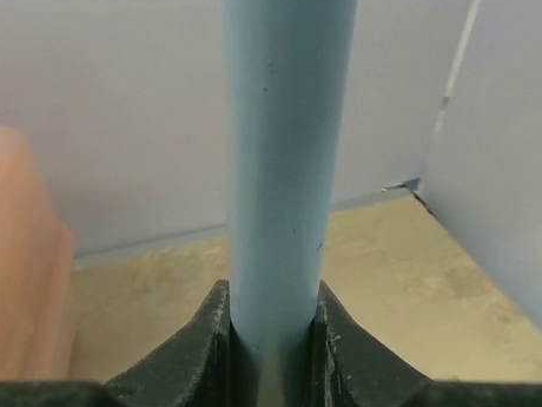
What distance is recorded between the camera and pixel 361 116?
58.8 centimetres

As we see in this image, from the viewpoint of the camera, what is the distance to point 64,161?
482mm

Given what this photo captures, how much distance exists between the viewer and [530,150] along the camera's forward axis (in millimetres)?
508

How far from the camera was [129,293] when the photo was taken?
0.496m

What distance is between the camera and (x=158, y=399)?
0.217 ft

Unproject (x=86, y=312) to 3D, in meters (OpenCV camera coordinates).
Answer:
(-0.173, 0.102, 0.476)

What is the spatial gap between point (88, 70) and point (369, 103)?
0.299m

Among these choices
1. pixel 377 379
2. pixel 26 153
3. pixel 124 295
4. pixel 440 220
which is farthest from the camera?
pixel 440 220

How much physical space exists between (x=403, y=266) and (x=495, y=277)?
0.110m

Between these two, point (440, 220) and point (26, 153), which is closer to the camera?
point (26, 153)

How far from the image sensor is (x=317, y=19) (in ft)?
0.237

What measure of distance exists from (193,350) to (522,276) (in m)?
0.522

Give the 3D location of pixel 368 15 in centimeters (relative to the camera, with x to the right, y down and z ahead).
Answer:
(9.7, -18.6, 51.9)

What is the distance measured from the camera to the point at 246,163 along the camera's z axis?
86 mm

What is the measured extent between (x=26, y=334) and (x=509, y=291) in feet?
1.545

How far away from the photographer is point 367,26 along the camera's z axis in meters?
0.524

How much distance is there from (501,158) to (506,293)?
146 mm

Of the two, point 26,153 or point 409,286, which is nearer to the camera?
point 26,153

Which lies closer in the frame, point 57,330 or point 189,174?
point 57,330

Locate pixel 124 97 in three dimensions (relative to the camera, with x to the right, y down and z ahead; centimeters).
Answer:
(-13.2, -9.5, 46.9)

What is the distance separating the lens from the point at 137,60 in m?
0.455

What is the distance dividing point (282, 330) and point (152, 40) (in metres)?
0.396

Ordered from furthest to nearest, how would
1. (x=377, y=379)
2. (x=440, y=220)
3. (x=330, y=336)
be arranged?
(x=440, y=220)
(x=330, y=336)
(x=377, y=379)
